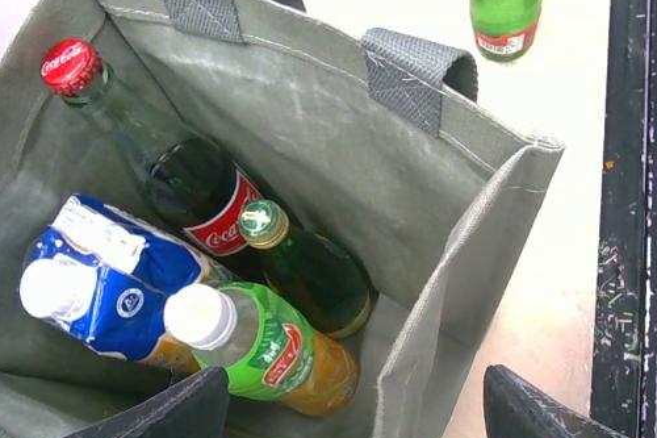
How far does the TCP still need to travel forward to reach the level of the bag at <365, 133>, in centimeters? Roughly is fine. 15 centimeters
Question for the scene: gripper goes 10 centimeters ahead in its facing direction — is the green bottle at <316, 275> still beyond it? Yes
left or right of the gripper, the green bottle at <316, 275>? Left
